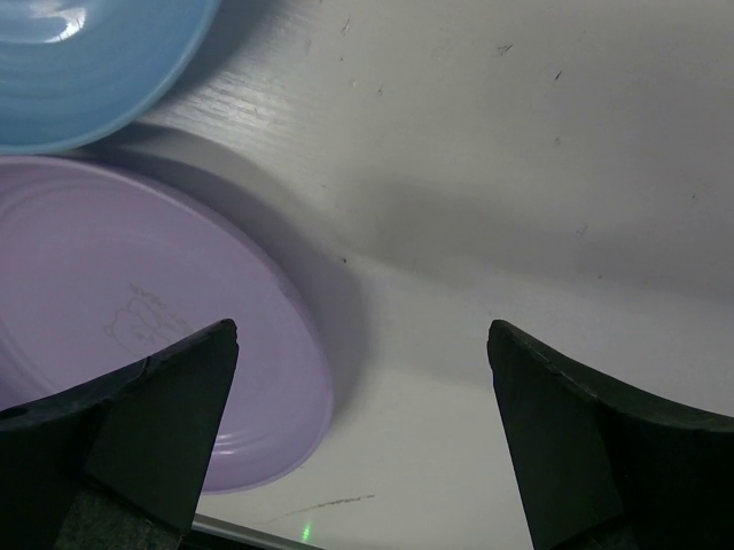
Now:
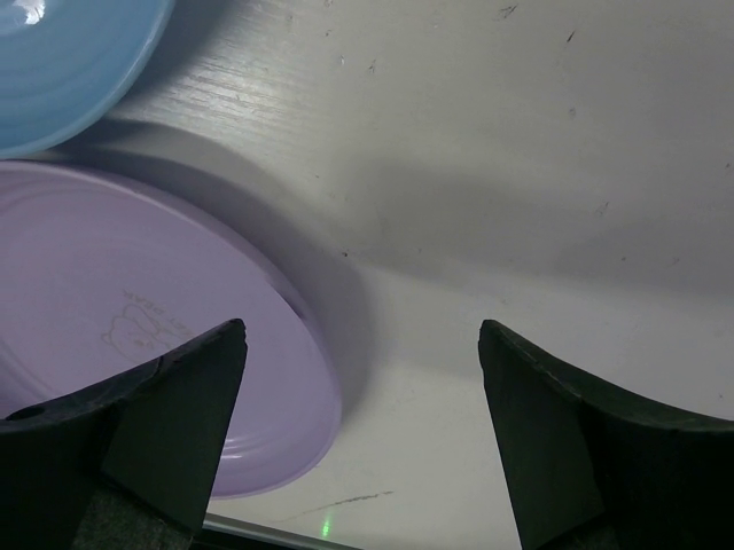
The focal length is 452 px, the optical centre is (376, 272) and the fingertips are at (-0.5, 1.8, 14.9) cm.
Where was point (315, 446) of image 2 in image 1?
[304, 443]
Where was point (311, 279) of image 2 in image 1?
[311, 282]
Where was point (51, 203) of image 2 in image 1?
[70, 197]
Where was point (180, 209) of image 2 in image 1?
[195, 208]
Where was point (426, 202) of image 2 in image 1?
[422, 215]
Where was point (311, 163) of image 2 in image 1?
[318, 173]
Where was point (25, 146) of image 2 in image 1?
[58, 143]
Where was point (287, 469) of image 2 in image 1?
[274, 465]
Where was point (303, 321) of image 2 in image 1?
[302, 321]
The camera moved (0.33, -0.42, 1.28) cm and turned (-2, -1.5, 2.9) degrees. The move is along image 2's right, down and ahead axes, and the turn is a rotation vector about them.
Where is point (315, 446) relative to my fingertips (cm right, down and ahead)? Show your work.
Match in image 1: (304, 443)
Lens distortion: small
Without the rotation = (304, 443) rotated by (2, 1.5, -2.9) degrees = (325, 428)
Parallax in y = 428 - 446 = -18 px
Pixels from centre = 428 - 272 = 156 px
Depth = (focal length * move down - pixels from centre * move ahead) / parallax = (452 * (-0.42) - 156 * 1.28) / (-18) = (-189.84 - 199.68) / (-18) = -389.52 / (-18) = 21.6 cm
Right of the camera = (x - centre x) * depth / focal length = (315 - 376) * 21.6 / 452 = -2.9 cm
Down from the camera = (y - centre y) * depth / focal length = (446 - 272) * 21.6 / 452 = 8.3 cm
Offset = (right, down, depth) - fingertips = (-2.9, 8.3, 21.6) - (-0.5, 1.8, 14.9) = (-2.4, 6.5, 6.7) cm
Would the fingertips close on that exact spot? no
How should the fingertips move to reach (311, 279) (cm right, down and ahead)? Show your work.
Match in image 1: (311, 282)
Lens distortion: small
Without the rotation = (311, 282) rotated by (2, 1.5, -2.9) degrees = (323, 269)
Parallax in x = 323 - 311 = 12 px
Pixels from centre = 323 - 376 = -53 px
Depth = (focal length * move right - pixels from centre * move ahead) / parallax = (452 * 0.33 - (-53) * 1.28) / 12 = (149.16 - (-67.84)) / 12 = 217 / 12 = 18.1 cm
Right of the camera = (x - centre x) * depth / focal length = (311 - 376) * 18.1 / 452 = -2.6 cm
Down from the camera = (y - centre y) * depth / focal length = (279 - 272) * 18.1 / 452 = 0.3 cm
Offset = (right, down, depth) - fingertips = (-2.6, 0.3, 18.1) - (-0.5, 1.8, 14.9) = (-2.1, -1.5, 3.2) cm
Would the fingertips close on that exact spot? no
